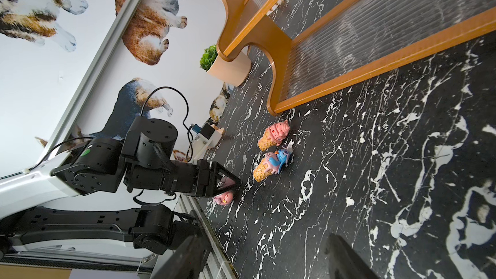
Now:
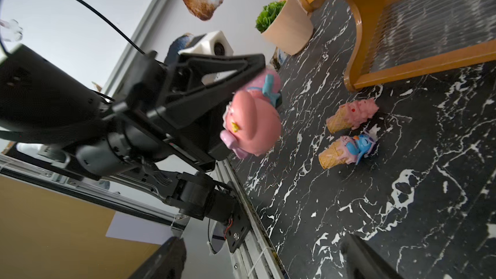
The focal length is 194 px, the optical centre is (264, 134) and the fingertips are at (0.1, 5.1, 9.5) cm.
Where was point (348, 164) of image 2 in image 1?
[276, 174]
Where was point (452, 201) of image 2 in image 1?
[330, 187]
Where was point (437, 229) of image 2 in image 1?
[324, 209]
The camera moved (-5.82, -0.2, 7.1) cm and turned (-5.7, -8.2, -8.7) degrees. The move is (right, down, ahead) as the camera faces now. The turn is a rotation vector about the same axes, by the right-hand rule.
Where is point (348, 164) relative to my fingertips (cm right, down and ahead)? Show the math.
In image 1: (276, 174)
Lens distortion: small
Corrected for the turn = (276, 174) rotated by (5.7, 8.2, 8.7) degrees = (299, 158)
Parallax in x = 299 - 348 = -49 px
Pixels from centre = 299 - 264 = 35 px
Depth = (focal length × move right - pixels from centre × move ahead) / parallax = (194 × (-5.82) - 35 × 7.1) / (-49) = (-1129.08 - 248.5) / (-49) = -1377.58 / (-49) = 28.1 cm
Right of the camera ≈ 12.3 cm
Down from the camera ≈ 4.1 cm
Offset = (right, down, depth) - fingertips = (12.3, 4.1, 28.1) - (0.1, 5.1, 9.5) = (12.2, -1.0, 18.6) cm
Is that point where the fingertips would close? no
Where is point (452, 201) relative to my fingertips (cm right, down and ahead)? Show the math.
In image 1: (330, 187)
Lens distortion: small
Corrected for the turn = (330, 187) rotated by (5.7, 8.2, 8.7) degrees = (353, 181)
Parallax in x = 353 - 452 = -99 px
Pixels from centre = 353 - 264 = 89 px
Depth = (focal length × move right - pixels from centre × move ahead) / parallax = (194 × (-5.82) - 89 × 7.1) / (-99) = (-1129.08 - 631.9) / (-99) = -1760.98 / (-99) = 17.8 cm
Right of the camera ≈ 17.3 cm
Down from the camera ≈ 5.7 cm
Offset = (right, down, depth) - fingertips = (17.3, 5.7, 17.8) - (0.1, 5.1, 9.5) = (17.2, 0.6, 8.3) cm
Is that point where the fingertips would close? no
